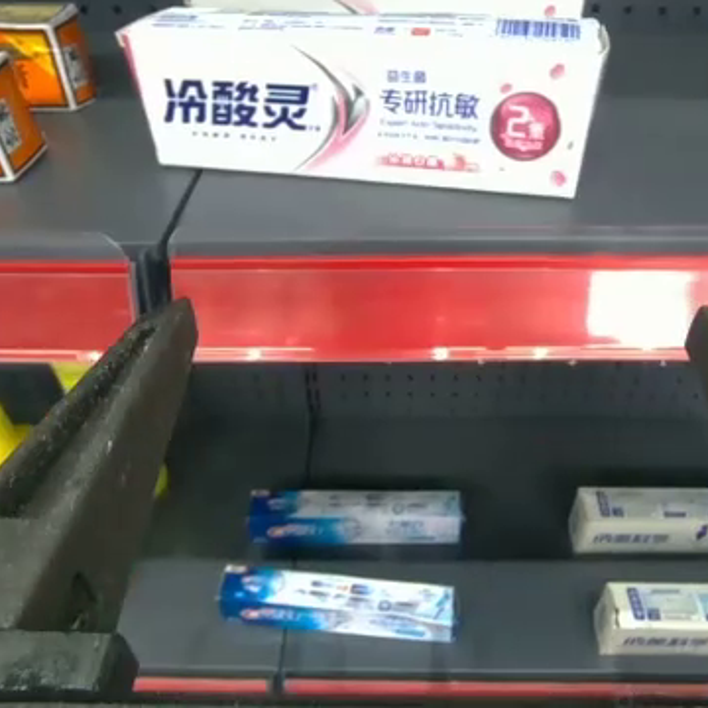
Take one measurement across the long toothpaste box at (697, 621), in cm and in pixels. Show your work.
Physical size ≈ 5.9 cm
Opposite edges: (697, 654), (698, 584)
Size in pixels = √((698 − 697)² + (654 − 584)²) = 70 px
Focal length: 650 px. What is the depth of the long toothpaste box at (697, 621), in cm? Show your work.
Depth = focal length × physical size ÷ size in pixels = 650 × 5.9 ÷ 70 = 54.8 cm
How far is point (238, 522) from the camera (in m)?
0.65
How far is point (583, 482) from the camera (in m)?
0.72
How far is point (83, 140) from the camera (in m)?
0.32
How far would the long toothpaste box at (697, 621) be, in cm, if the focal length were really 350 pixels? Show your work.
Depth = focal length × physical size ÷ size in pixels = 350 × 5.9 ÷ 70 = 29.5 cm
